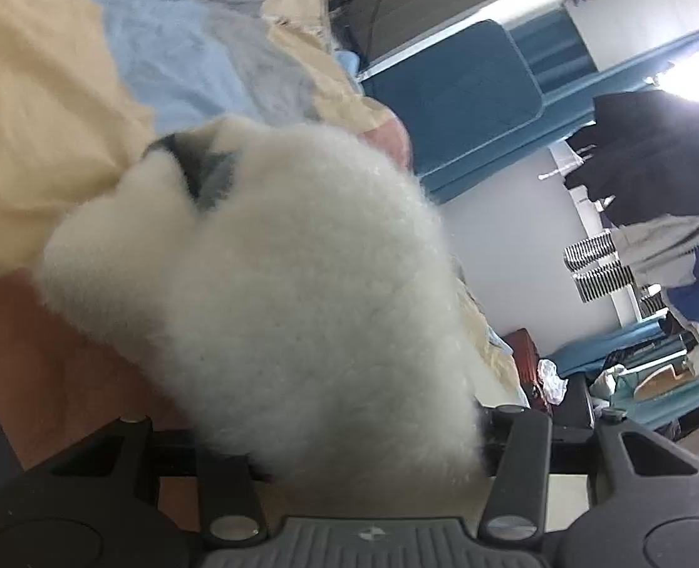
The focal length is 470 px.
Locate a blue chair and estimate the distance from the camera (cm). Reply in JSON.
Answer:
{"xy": [470, 94], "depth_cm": 136.6}

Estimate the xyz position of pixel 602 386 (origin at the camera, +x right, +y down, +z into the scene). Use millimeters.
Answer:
(1255, 514, 2074)

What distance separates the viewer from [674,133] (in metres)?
1.180

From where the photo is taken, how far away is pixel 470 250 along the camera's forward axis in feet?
8.135

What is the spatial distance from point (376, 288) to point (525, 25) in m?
2.302

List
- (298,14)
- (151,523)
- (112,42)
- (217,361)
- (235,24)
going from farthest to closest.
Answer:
(298,14), (235,24), (112,42), (217,361), (151,523)

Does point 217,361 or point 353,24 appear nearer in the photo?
point 217,361

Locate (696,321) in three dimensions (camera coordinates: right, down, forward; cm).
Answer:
(118.7, 13.2, 129.3)

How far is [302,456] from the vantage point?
87mm

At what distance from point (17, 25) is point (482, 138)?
1.385m

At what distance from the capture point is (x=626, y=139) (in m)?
1.323

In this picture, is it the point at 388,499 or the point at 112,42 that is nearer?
the point at 388,499

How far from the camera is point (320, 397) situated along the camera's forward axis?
87 mm

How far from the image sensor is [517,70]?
4.284 ft

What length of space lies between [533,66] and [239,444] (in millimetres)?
2320

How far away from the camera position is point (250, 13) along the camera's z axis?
55.3 centimetres

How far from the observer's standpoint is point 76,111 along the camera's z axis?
0.791 ft
